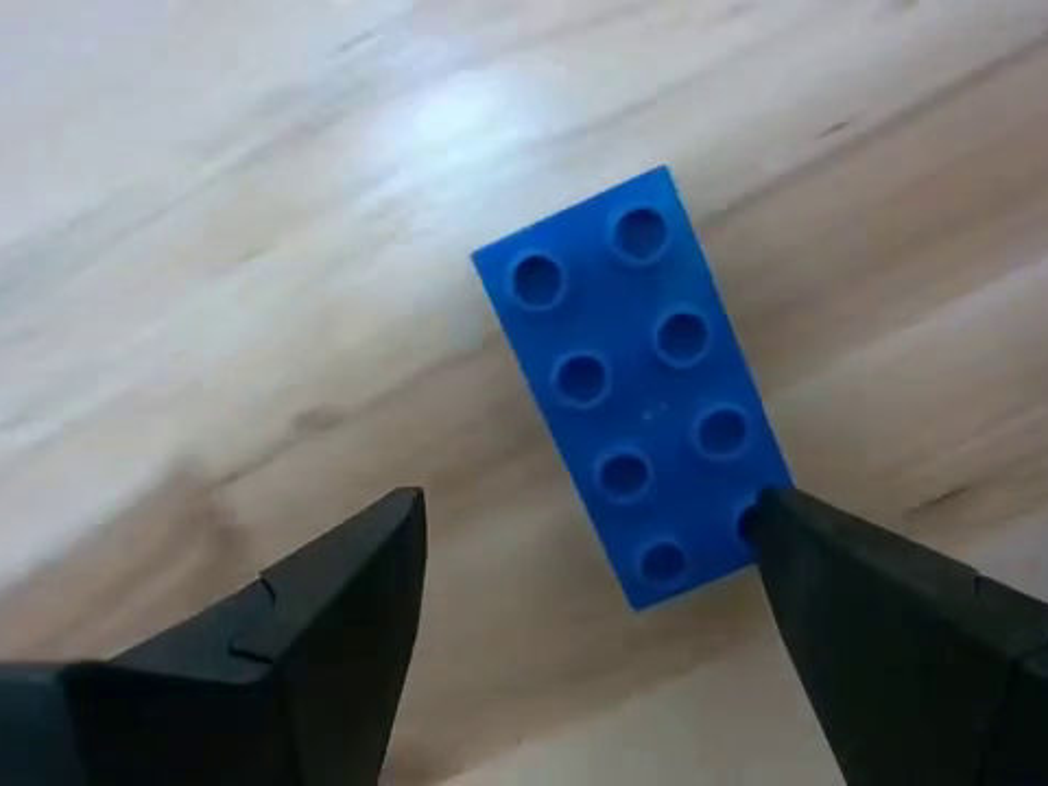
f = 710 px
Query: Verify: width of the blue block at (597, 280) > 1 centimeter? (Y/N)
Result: Y
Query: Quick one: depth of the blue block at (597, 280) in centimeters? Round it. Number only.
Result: 10
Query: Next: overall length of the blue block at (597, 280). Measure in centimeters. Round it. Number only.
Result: 6
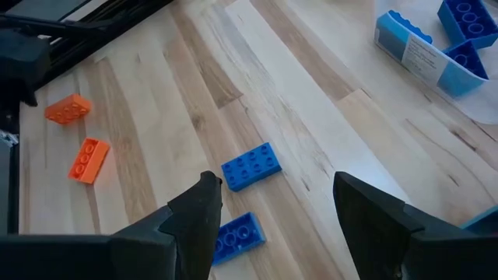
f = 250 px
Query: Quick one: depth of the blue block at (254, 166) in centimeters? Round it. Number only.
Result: 29
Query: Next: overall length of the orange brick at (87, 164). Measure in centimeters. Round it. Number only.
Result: 6
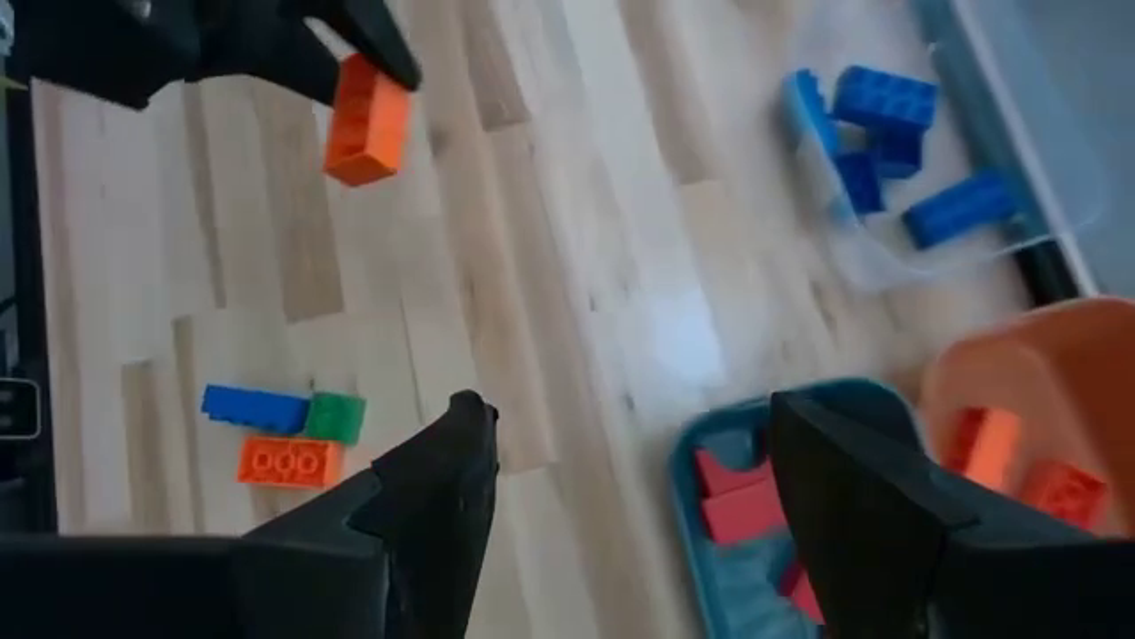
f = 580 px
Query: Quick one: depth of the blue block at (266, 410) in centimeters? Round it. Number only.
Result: 39
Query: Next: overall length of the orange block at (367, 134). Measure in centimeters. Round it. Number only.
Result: 5
